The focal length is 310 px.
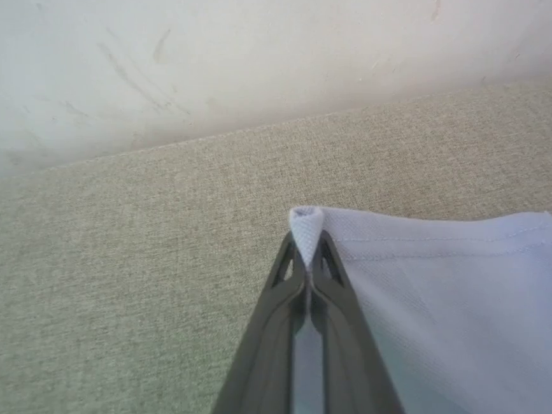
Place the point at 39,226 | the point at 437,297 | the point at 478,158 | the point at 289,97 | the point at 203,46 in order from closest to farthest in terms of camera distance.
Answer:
the point at 437,297 < the point at 478,158 < the point at 39,226 < the point at 203,46 < the point at 289,97

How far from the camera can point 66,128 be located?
0.30 metres

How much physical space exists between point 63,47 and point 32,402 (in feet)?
0.71

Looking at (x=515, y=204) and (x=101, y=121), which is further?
(x=101, y=121)

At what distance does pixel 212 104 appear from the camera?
28.7cm

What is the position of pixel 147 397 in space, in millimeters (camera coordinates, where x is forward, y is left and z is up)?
(136, 52, -77)

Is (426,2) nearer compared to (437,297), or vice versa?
(437,297)

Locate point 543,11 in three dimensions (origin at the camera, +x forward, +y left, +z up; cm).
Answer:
(21.6, -21.9, 16.2)

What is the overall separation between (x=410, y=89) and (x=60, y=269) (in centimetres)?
30.2

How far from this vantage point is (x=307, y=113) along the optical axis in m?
0.30

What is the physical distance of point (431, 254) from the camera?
0.14 meters

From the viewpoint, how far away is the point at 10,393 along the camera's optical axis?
14.5cm

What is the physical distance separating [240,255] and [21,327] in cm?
10.7

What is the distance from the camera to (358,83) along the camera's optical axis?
10.85 inches

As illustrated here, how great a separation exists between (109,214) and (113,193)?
0.61 inches

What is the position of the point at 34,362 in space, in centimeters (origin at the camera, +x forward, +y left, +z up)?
(15.0, 10.6, -6.9)

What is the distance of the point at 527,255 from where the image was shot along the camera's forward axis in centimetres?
13.8

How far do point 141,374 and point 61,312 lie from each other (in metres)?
0.05

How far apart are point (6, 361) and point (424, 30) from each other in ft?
1.08

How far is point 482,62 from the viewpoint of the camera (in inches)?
10.21

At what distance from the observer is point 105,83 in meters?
0.26

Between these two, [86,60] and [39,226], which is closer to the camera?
[39,226]

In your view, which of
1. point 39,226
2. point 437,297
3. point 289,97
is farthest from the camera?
point 289,97
